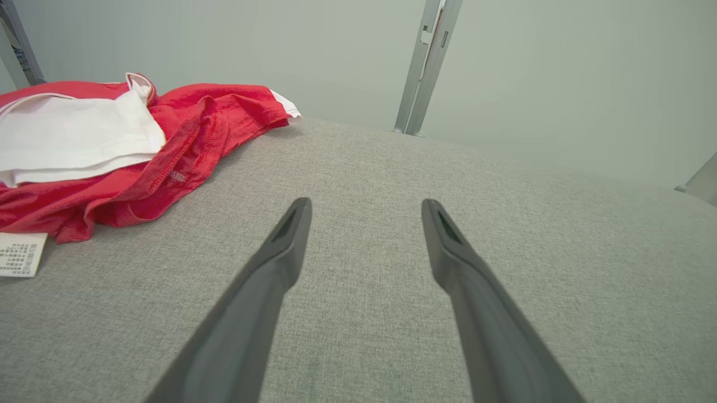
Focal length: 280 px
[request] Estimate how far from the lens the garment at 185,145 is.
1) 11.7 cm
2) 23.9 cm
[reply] 2
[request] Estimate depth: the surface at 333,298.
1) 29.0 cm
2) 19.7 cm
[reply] 2
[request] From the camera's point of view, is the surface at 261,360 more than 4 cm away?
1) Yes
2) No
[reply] 1
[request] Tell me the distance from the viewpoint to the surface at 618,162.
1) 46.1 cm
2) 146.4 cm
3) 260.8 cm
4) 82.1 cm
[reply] 4
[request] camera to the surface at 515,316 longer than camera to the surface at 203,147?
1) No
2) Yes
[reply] 1
